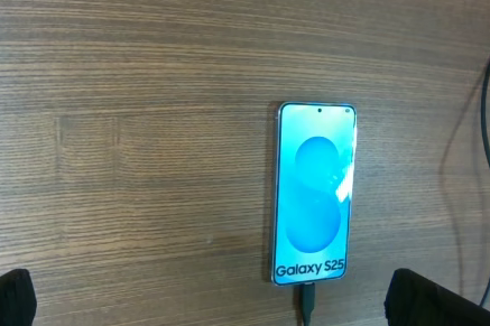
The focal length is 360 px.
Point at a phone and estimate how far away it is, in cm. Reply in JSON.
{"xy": [316, 124], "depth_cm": 28.7}
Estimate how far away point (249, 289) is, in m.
0.29
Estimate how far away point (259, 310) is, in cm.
29.7
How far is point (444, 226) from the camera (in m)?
0.35
